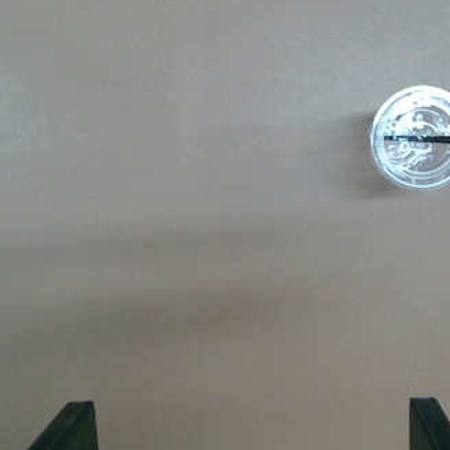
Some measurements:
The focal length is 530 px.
Give me the side offset to the black straw @ (421, 139), measured from the fingertips. Answer: 5.5 inches to the right, approximately.
the depth at the black straw @ (421, 139)? Answer: Looks like 19.6 inches.
